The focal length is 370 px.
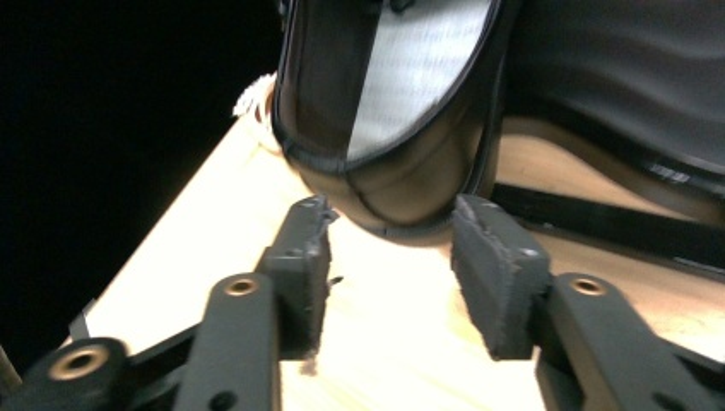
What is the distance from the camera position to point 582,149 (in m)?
0.176

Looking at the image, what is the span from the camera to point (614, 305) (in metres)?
0.063

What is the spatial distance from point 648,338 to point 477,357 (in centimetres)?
20.3

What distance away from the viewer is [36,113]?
78.5cm

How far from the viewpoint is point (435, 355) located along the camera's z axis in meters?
0.253

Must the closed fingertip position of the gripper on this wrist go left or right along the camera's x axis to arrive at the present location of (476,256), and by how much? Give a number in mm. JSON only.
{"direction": "right", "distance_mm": 17}

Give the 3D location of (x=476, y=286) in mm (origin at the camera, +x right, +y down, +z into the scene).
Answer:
(27, 19, 86)

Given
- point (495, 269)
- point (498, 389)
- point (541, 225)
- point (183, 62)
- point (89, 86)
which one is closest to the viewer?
point (495, 269)

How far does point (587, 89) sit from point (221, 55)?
109.7 cm

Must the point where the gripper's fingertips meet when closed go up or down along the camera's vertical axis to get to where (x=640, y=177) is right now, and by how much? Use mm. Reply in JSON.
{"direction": "up", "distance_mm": 19}

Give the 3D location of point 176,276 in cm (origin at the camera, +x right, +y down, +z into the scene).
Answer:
(-20.1, 7.8, 40.2)

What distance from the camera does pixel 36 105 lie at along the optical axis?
78.2cm

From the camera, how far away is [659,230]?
22.3cm

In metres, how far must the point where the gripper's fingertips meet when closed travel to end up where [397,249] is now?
0.197

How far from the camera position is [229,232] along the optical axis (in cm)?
40.3

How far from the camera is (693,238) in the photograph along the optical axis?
213mm

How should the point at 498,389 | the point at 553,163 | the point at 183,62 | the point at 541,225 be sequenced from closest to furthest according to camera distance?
the point at 498,389
the point at 541,225
the point at 553,163
the point at 183,62

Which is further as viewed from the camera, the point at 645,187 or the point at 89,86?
the point at 89,86

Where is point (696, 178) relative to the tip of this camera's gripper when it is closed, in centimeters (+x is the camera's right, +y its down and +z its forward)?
(12.1, -1.7, 3.1)

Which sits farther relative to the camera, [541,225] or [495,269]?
[541,225]

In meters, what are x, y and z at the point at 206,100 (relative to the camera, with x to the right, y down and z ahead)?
(-0.449, -0.303, 1.070)

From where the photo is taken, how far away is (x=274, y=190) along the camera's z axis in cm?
40.4

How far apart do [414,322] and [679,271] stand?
16.5 centimetres

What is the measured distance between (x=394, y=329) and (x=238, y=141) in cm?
32.9

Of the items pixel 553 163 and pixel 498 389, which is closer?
pixel 498 389

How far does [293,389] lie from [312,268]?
9.82 inches

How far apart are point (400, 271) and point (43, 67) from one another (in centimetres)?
91.5
